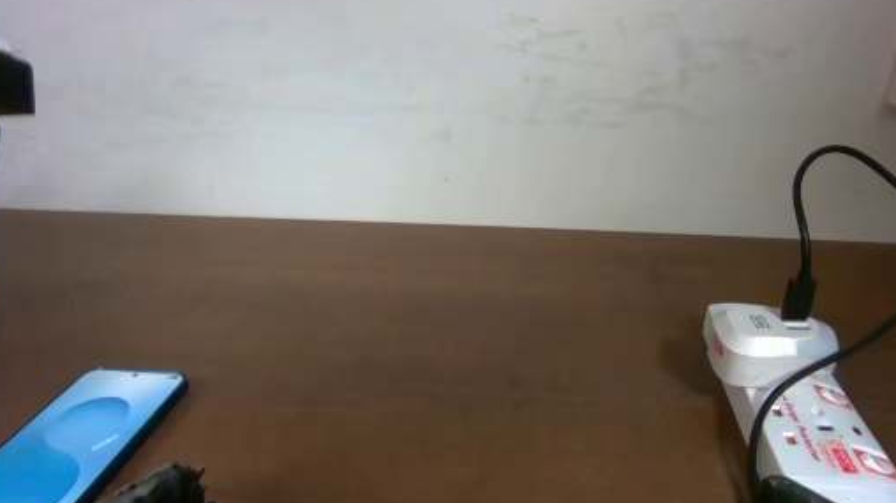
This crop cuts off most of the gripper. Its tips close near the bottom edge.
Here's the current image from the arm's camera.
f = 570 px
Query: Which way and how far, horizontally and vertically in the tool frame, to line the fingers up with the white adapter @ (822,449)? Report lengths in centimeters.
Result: The gripper should go 18.0cm right and 13.1cm down.
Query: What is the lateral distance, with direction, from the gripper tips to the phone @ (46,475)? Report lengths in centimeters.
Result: Just about 23.6cm left.
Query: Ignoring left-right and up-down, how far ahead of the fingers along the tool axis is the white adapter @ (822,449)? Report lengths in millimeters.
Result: Estimated 169mm.
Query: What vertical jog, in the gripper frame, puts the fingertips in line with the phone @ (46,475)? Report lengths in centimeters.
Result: It's 14.7cm down.
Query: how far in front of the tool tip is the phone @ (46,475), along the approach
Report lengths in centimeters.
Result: Still 16.3cm.
